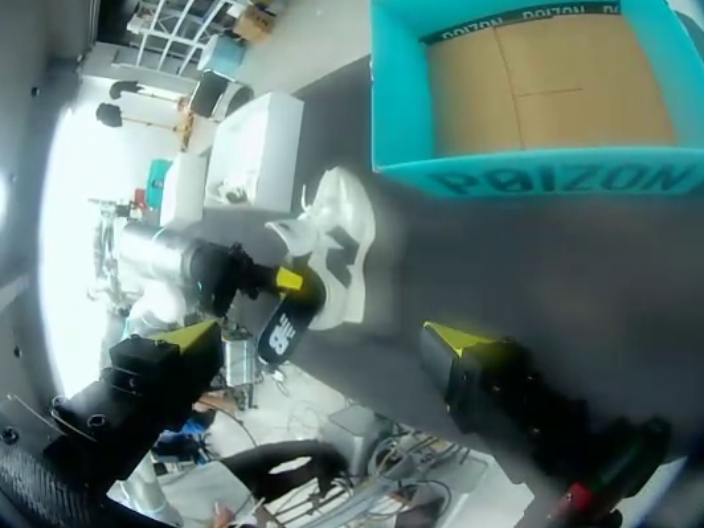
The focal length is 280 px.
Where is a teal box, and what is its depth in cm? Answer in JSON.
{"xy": [405, 20], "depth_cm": 34.8}
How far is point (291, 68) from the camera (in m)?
2.244
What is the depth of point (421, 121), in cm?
37.2
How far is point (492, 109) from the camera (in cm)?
32.3
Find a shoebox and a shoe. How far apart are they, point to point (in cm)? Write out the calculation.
Shoebox: at (537, 70), depth ≈ 26.4 cm
Shoe: at (335, 228), depth ≈ 45.9 cm
Difference across the image ≈ 36.2 cm
Depth difference = 45.9 - 26.4 = 19.5 cm
Total distance = √(difference across the image² + depth difference²) = √(36.2² + 19.5²) = 41.1 cm
